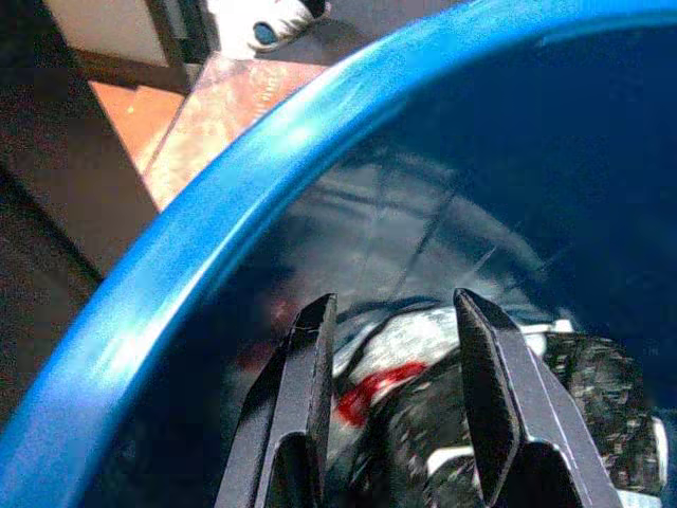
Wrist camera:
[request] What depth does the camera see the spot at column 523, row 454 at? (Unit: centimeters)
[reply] About 6.8 centimeters.
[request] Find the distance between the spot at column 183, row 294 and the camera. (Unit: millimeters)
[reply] Roughly 76 millimeters from the viewpoint.
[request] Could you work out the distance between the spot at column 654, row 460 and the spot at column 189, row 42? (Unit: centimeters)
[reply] Roughly 105.2 centimeters in a straight line.
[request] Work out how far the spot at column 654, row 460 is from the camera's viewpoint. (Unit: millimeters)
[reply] Around 241 millimeters.
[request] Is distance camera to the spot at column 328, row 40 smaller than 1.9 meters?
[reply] Yes
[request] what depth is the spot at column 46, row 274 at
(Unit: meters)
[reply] It's 0.264 meters away.
